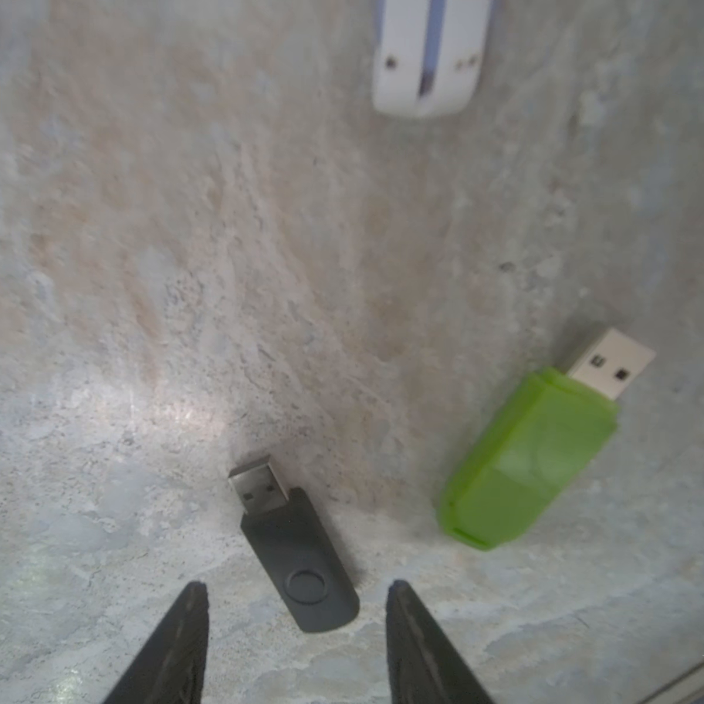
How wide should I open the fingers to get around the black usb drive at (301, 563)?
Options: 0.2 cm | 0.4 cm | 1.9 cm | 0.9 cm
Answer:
1.9 cm
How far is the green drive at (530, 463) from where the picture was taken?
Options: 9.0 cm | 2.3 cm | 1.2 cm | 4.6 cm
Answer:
9.0 cm
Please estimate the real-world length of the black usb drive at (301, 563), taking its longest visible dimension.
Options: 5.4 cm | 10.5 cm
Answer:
5.4 cm
